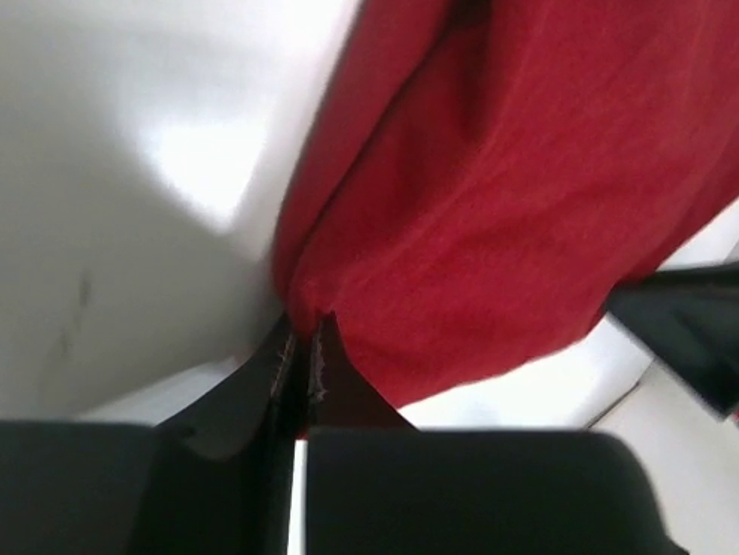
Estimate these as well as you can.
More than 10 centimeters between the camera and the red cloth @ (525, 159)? Yes
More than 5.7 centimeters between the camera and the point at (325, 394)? Yes
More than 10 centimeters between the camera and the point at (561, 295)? Yes
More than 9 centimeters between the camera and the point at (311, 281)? Yes
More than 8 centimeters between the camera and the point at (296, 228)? Yes
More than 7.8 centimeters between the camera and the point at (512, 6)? Yes
